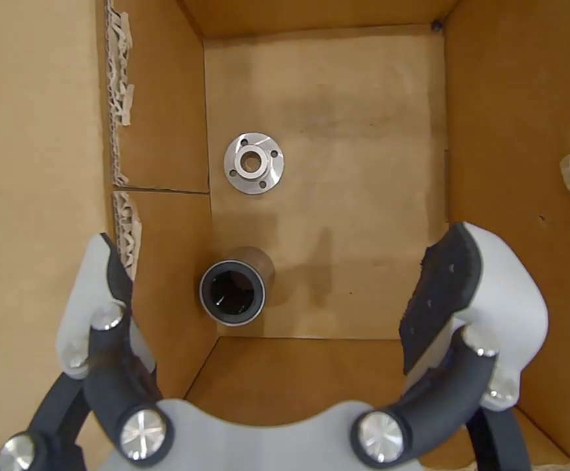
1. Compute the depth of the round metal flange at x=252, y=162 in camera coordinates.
29 centimeters
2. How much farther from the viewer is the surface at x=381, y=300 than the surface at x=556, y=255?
13 centimeters
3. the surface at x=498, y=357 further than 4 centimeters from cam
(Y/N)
Y
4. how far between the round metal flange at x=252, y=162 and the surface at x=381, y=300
18 centimeters
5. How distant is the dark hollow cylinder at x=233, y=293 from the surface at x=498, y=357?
21 centimeters
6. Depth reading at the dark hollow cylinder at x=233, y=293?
26 centimeters
